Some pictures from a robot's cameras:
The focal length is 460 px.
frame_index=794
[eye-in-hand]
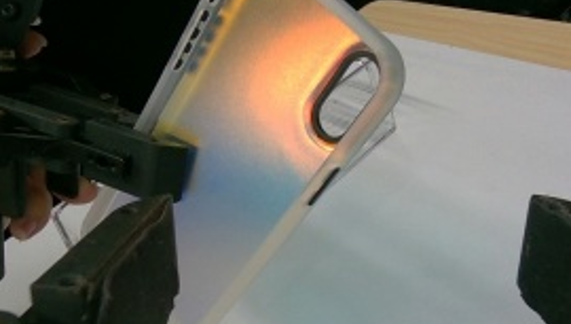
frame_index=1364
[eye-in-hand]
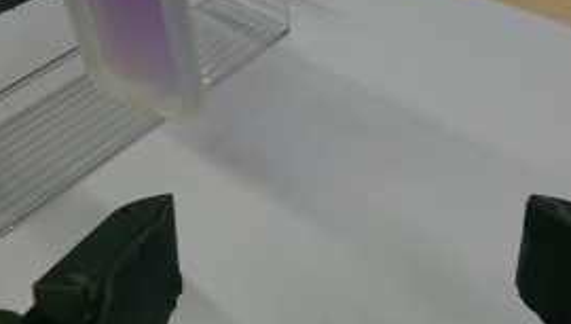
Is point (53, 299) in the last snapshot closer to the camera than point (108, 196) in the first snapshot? yep
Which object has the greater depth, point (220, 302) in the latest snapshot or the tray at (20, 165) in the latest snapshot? the tray at (20, 165) in the latest snapshot
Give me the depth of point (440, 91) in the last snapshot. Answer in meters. approximately 0.295 m
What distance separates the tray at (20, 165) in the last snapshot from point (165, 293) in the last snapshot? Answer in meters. approximately 0.261 m
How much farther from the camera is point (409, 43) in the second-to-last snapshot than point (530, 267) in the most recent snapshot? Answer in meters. 0.392 m
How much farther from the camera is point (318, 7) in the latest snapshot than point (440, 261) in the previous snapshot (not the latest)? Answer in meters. 0.101 m
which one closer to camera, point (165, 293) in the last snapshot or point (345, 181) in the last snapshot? point (165, 293) in the last snapshot
